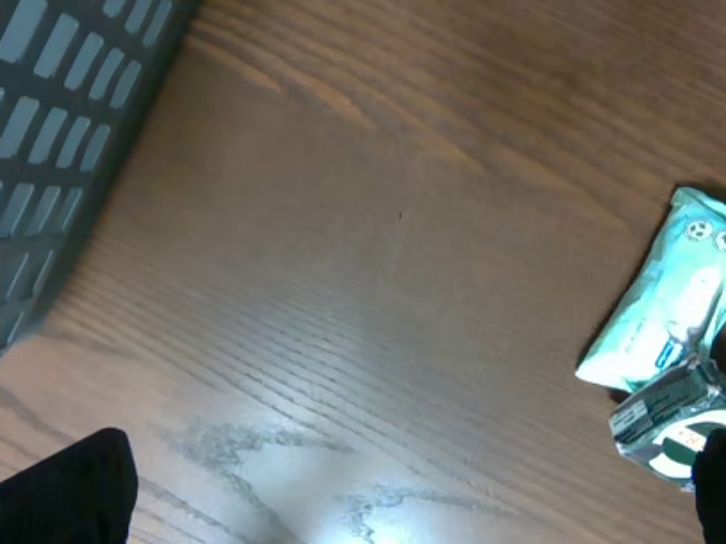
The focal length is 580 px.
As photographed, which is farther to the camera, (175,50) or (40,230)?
(175,50)

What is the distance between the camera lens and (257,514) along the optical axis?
356 mm

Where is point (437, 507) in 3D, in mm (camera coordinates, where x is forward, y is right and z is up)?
(346, 45, -141)

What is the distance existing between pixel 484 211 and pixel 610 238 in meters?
0.076

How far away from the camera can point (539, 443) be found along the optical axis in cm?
33.8

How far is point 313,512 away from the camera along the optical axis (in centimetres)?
35.3

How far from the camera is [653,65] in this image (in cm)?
32.1

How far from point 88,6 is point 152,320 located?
0.181 meters

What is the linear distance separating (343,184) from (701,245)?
20.2cm

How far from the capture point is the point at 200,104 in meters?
0.347

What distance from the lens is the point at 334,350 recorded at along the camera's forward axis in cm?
34.7

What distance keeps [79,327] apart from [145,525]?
0.414 feet

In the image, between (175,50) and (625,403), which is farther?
(175,50)

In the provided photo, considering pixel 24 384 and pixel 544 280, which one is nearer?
pixel 544 280

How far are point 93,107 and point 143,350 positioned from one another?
0.478ft

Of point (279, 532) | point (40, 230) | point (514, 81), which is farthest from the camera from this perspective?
point (279, 532)

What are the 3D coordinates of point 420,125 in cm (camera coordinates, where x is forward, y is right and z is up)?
(33.5, 3.4, 8.5)

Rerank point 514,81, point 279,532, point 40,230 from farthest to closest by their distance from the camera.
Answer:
point 279,532, point 514,81, point 40,230

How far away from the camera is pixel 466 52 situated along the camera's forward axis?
13.02 inches

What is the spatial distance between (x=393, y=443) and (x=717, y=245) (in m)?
0.214

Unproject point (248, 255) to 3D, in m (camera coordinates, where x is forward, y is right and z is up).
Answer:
(0.349, -0.066, 0.010)

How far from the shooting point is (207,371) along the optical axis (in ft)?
1.162

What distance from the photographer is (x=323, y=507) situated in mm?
352
